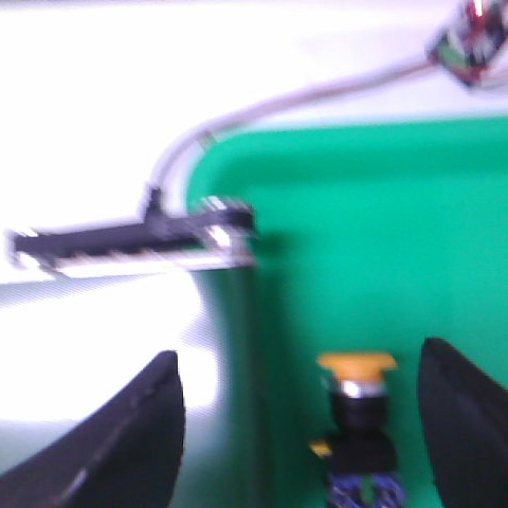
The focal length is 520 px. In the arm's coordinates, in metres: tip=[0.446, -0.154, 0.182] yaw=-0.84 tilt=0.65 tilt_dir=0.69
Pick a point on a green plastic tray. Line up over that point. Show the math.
Green plastic tray: pixel (483, 235)
Spot straight below the gripper: (296, 392)
Offset right in the picture ≈ 0.105 m
Offset up in the picture ≈ 0.079 m
Picture right, in the arm's axes = (cos(yaw), sin(yaw)) = (cos(-0.84), sin(-0.84)) = (0.667, -0.745)
Picture up, in the arm's axes = (-sin(yaw), cos(yaw)) = (0.745, 0.667)
Move = offset right × picture right + offset up × picture up = 0.105 × (0.667, -0.745) + 0.079 × (0.745, 0.667) = (0.129, -0.026) m
New position = tip + move = (0.446, -0.154) + (0.129, -0.026) = (0.575, -0.180) m
Distance to move = √(0.129² + (-0.026)²) = 0.132 m
Lined up already (within 0.02 m)? 0.132 ≥ 0.02, so no
